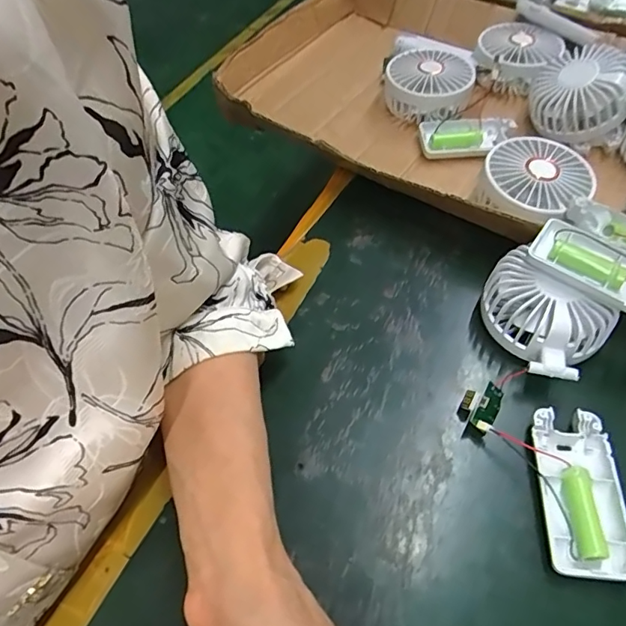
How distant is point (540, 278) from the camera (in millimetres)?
335

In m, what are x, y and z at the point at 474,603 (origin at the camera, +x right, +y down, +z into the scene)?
(0.088, 0.158, 0.274)

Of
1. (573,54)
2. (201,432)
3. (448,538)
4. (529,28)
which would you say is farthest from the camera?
(529,28)

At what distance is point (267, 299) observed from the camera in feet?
1.137

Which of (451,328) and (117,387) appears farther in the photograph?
(451,328)

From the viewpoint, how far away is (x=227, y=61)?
1.664 feet

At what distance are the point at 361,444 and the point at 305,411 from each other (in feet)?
0.143

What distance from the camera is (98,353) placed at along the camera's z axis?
21.9cm

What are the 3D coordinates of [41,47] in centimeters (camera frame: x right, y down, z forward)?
(-8.5, -8.3, 15.4)

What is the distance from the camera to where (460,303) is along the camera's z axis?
384mm

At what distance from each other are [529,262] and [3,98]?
1.008 feet

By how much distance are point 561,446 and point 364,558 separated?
0.476ft

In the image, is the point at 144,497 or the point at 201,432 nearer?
the point at 201,432

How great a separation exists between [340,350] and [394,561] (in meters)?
0.141

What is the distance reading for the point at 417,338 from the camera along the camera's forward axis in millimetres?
368

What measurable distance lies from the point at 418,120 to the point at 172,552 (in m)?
0.437

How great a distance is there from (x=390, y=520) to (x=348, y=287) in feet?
0.573

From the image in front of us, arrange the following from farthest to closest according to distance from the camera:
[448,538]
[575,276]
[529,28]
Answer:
[529,28], [575,276], [448,538]

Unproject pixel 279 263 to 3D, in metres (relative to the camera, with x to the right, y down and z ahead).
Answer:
(-0.027, -0.040, 0.400)

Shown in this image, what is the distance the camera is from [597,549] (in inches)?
10.72

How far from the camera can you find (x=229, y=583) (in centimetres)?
21.1

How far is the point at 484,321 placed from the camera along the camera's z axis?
0.361 metres
